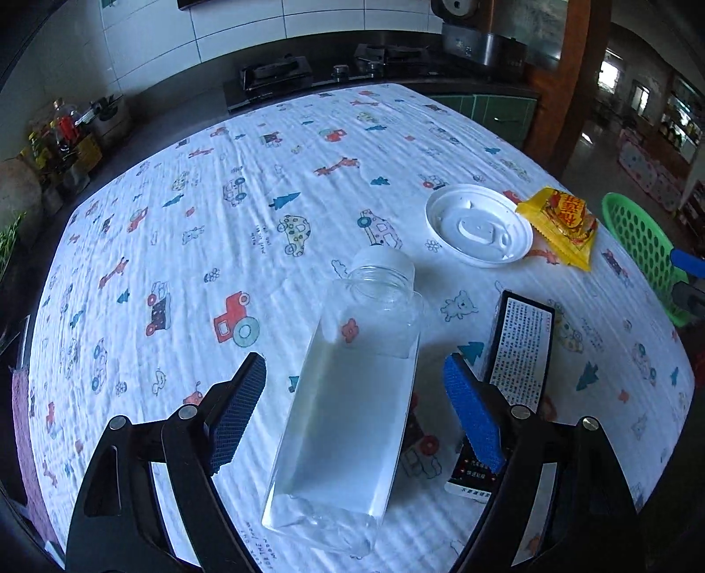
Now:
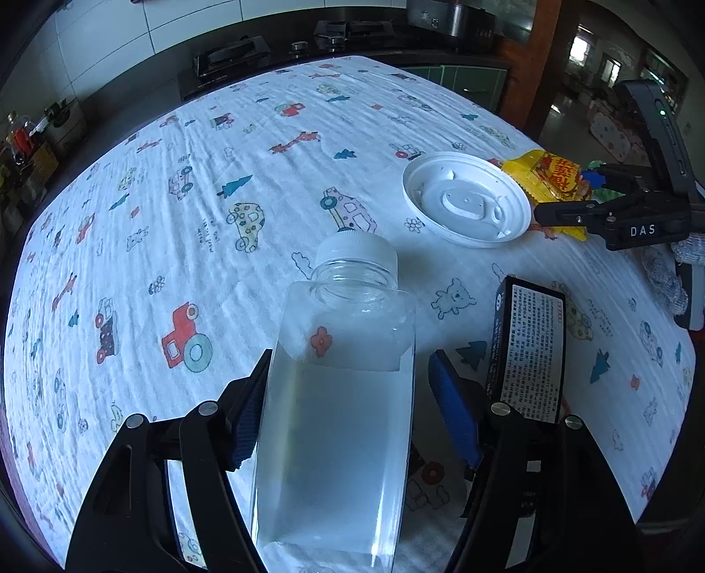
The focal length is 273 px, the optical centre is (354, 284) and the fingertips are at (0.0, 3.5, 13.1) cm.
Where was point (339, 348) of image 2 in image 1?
[363, 337]
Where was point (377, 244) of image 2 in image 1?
[400, 257]
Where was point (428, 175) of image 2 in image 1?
[448, 204]
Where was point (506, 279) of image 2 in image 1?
[503, 293]
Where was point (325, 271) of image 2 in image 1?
[358, 274]
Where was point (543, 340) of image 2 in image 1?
[530, 344]
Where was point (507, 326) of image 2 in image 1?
[499, 329]
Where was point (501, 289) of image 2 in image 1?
[499, 301]
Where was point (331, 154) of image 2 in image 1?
[368, 180]
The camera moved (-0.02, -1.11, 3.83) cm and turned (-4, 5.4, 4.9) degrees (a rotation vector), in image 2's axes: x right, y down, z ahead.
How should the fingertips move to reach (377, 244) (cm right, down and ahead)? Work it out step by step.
Match in image 1: (400, 257)
Lens distortion: small
With the camera's turn undone = (400, 257) rotated by (4, -5.4, -4.9) degrees = (371, 235)
Shift in y = 235 - 244 = -9 px, too small to triangulate
Depth by eye ≈ 11.9 cm
Right of the camera = (x - centre x) * depth / focal length = (377 - 354) * 11.9 / 273 = 1.0 cm
Down from the camera = (y - centre y) * depth / focal length = (244 - 284) * 11.9 / 273 = -1.7 cm
From the fingertips = (right, down, depth) - fingertips = (1.0, -1.7, 11.9) - (0.0, 3.5, 13.1) = (1.0, -5.2, -1.2) cm
If I closed now, would that point be between the fingertips? no
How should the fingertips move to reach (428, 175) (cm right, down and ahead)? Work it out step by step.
Match in image 1: (448, 204)
Lens distortion: too large to triangulate
Depth by eye ≈ 19.3 cm
Right of the camera ≈ 5.7 cm
Down from the camera ≈ -8.4 cm
From the fingertips = (right, down, depth) - fingertips = (5.7, -8.4, 19.3) - (0.0, 3.5, 13.1) = (5.7, -11.9, 6.2) cm
If I closed now, would that point be between the fingertips? no
